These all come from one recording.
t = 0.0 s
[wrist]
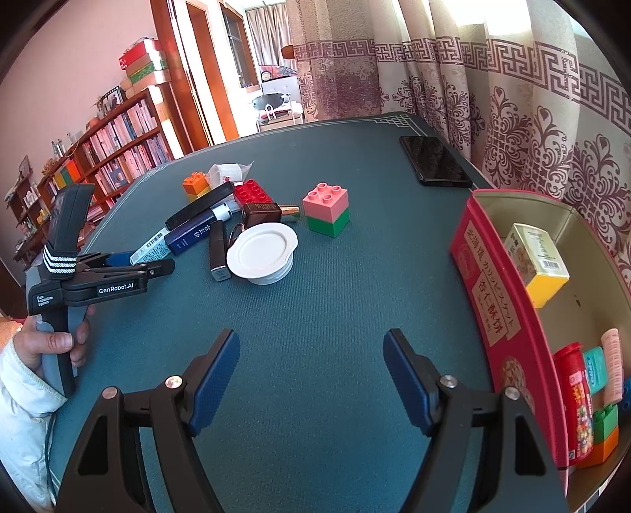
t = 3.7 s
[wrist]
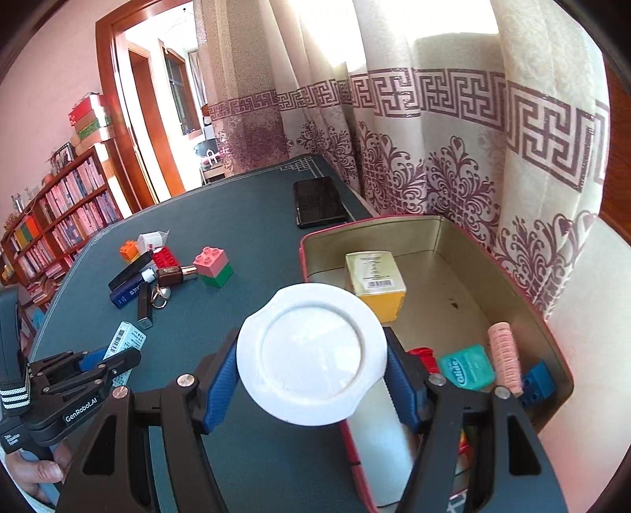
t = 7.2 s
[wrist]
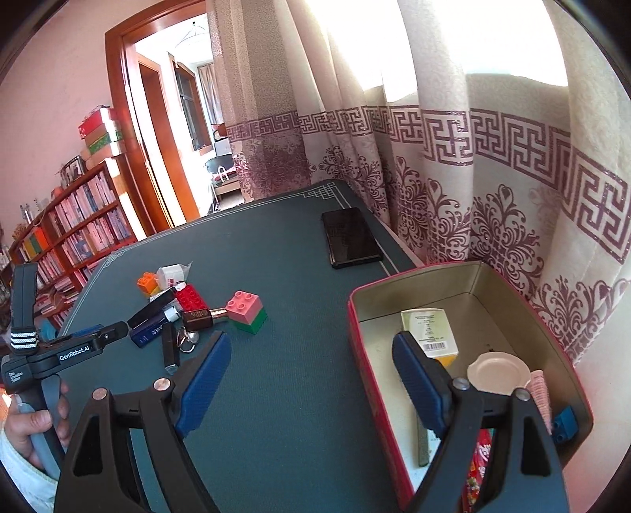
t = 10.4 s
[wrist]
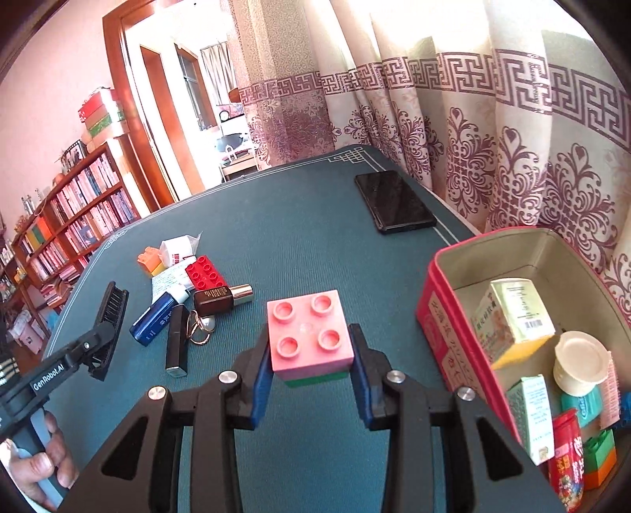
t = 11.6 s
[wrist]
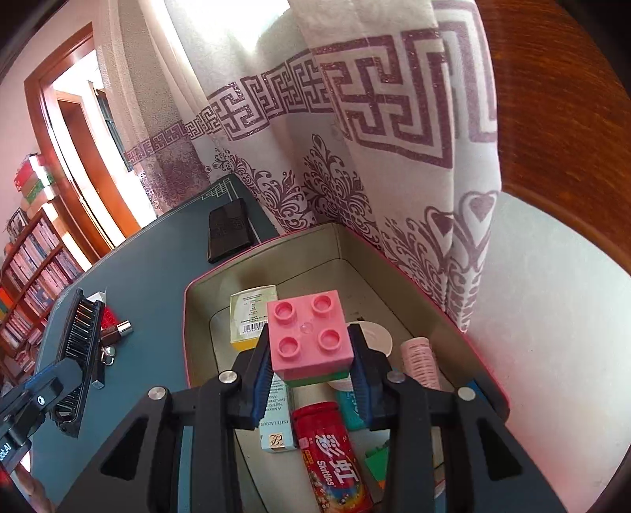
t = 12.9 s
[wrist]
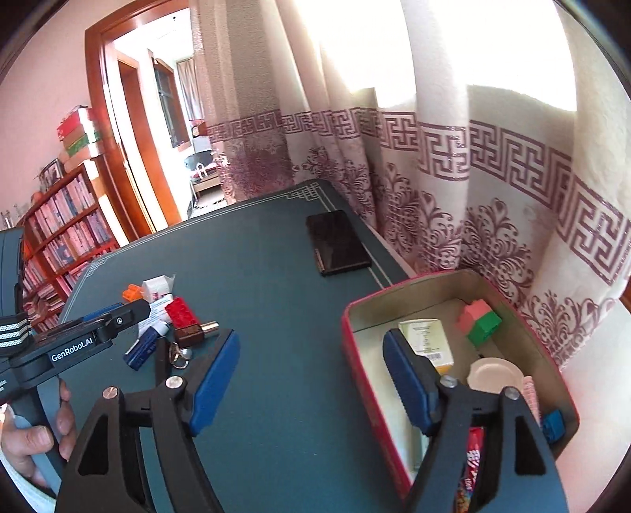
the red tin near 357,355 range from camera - 0.184 metres.
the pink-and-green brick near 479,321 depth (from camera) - 0.216 metres.
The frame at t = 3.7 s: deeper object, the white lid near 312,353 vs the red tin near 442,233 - The red tin.
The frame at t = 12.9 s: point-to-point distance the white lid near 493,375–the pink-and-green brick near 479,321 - 0.064 metres.
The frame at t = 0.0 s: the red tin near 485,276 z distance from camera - 0.135 metres.
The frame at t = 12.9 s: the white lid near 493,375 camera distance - 0.177 metres.
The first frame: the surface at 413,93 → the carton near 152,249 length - 0.619 metres.
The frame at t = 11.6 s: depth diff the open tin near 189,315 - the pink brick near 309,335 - 0.110 metres.
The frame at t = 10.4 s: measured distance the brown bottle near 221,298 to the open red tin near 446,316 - 0.189 metres.
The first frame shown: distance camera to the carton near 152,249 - 0.257 metres.
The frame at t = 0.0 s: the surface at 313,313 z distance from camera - 0.188 metres.
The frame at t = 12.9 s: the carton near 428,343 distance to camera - 0.195 metres.
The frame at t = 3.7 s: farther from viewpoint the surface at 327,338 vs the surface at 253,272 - The surface at 253,272.
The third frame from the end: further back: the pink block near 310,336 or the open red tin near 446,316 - The open red tin.
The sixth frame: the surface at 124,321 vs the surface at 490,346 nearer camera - The surface at 124,321.
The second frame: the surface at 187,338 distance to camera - 0.245 metres.
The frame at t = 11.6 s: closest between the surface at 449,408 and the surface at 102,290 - The surface at 449,408.
